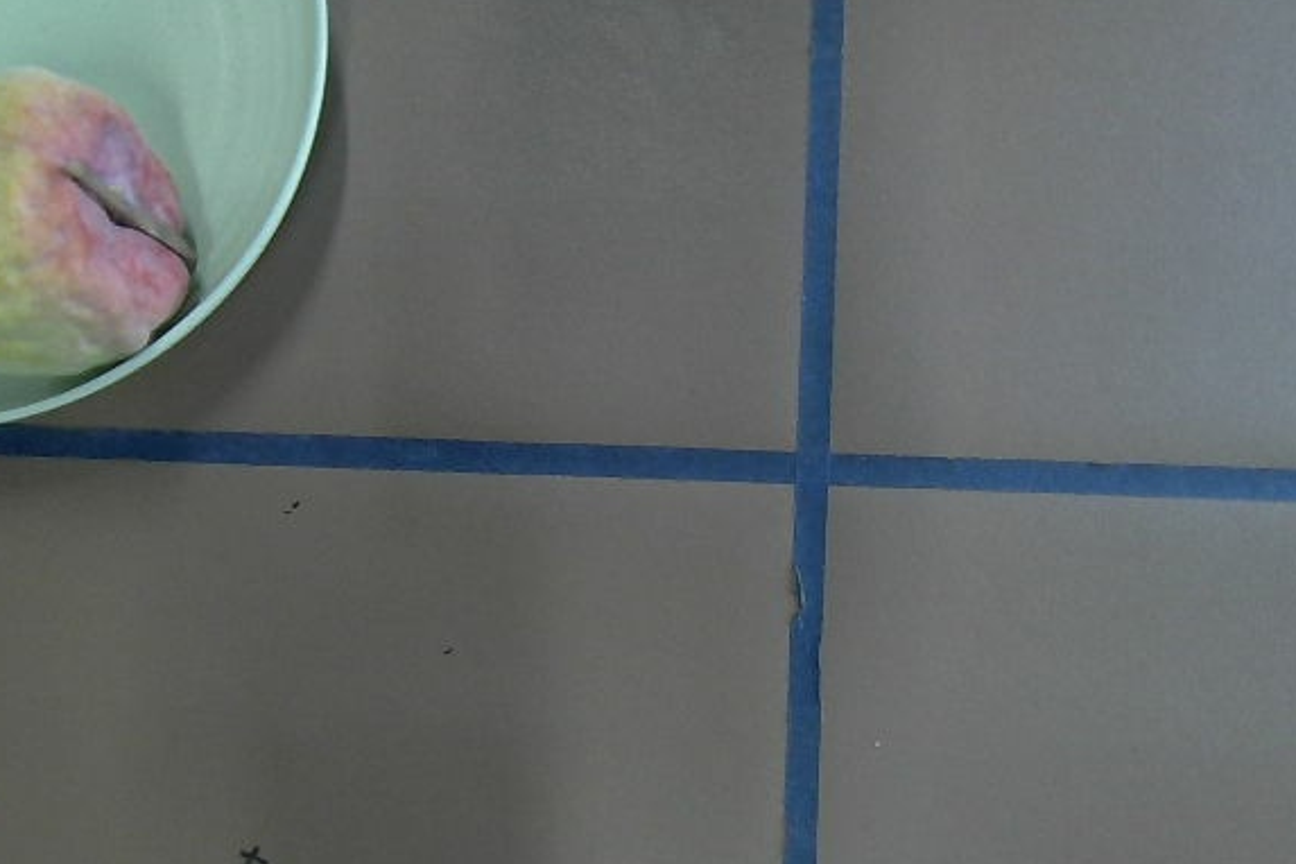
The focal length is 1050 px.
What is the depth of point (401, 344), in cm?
32.3
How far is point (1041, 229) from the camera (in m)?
0.33
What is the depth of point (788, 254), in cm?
32.5
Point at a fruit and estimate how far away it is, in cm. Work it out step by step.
Location: (46, 256)
Endpoints: (46, 71), (46, 374)
Span in the image = 374 − 71 = 303 px
Real span ≈ 7.7 cm
Depth = focal length × real span / span in the image = 1050 × 7.7 / 303 = 26.7 cm
